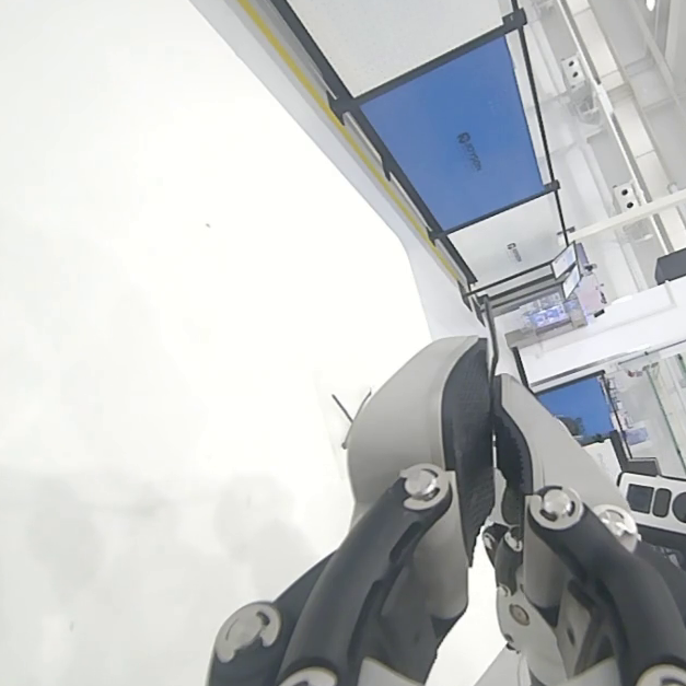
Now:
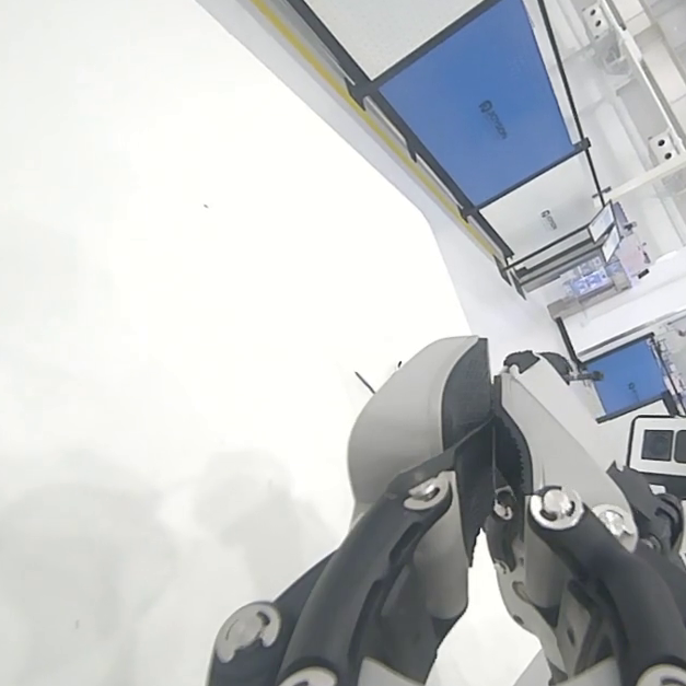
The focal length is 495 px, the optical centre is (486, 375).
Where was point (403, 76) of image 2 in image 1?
[386, 97]
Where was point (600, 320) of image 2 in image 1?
[554, 353]
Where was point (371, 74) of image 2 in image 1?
[354, 92]
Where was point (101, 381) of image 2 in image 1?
[105, 390]
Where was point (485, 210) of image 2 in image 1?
[453, 235]
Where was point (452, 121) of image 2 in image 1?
[429, 148]
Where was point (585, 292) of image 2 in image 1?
[543, 325]
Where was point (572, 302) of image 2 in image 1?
[530, 333]
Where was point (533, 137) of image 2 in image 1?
[506, 172]
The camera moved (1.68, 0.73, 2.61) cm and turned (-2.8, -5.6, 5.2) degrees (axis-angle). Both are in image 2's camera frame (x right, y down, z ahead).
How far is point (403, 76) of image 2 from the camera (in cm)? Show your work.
In image 1: (386, 97)
Lens distortion: small
With the camera's turn undone = (386, 97) rotated by (2.8, 5.6, -5.2) degrees = (407, 78)
Shift in x = 407 - 403 = 4 px, too small to triangulate
Estimated depth ≈ 255.2 cm
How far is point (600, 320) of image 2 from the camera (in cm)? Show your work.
In image 1: (554, 353)
Lens distortion: small
With the camera's turn undone = (554, 353) rotated by (2.8, 5.6, -5.2) degrees = (601, 320)
Shift in x = 601 - 600 = 1 px, too small to triangulate
Estimated depth ≈ 392.1 cm
